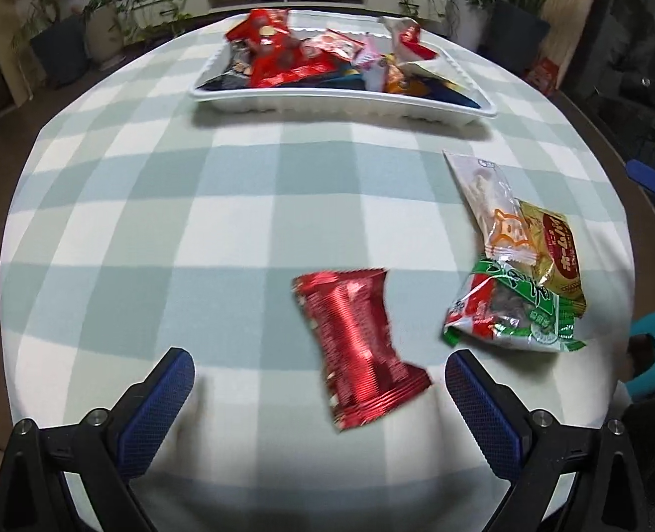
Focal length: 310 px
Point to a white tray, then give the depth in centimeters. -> (343, 98), 23 centimeters
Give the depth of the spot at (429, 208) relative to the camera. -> approximately 20 centimeters
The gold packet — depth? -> approximately 17 centimeters
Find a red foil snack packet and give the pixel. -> (358, 344)
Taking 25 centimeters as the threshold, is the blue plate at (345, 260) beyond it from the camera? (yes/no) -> blue plate not visible
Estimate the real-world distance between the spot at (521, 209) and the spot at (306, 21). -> approximately 48 centimeters
